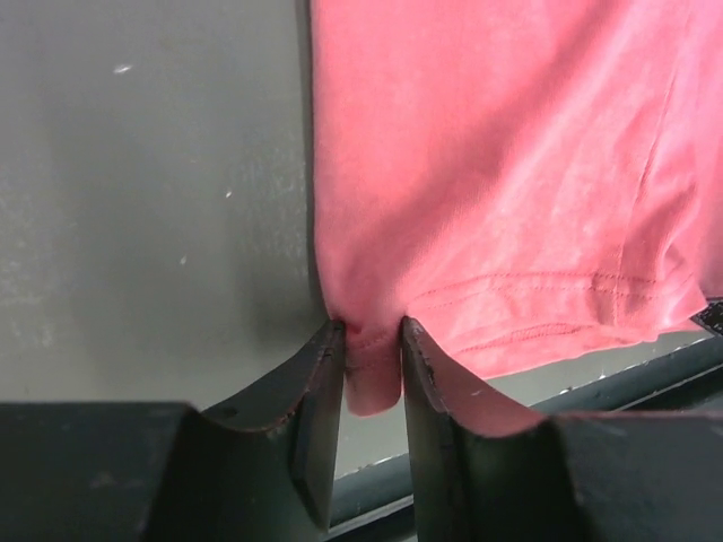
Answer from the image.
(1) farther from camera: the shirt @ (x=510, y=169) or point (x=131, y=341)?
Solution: the shirt @ (x=510, y=169)
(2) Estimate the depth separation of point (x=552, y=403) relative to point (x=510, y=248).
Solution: ~0.048 m
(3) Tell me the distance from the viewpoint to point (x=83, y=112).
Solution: ~0.109 m
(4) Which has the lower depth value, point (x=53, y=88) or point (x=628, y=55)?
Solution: point (x=53, y=88)
